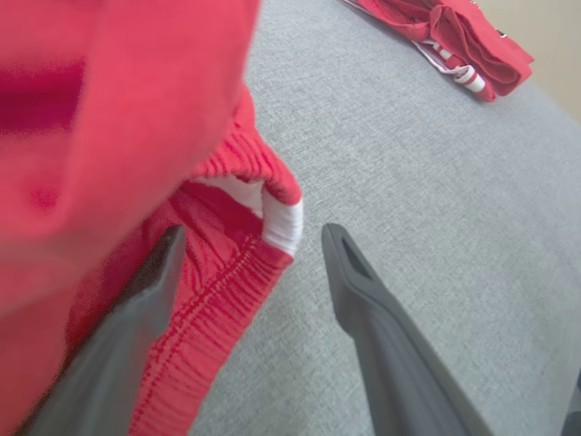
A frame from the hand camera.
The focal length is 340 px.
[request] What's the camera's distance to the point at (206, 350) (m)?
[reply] 0.095 metres
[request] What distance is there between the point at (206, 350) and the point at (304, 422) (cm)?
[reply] 3.8 centimetres
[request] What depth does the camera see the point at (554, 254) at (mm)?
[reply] 212 millimetres
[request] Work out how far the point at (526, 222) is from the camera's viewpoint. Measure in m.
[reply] 0.215 metres
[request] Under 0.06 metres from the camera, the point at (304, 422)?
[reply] No
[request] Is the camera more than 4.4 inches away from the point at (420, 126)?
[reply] Yes
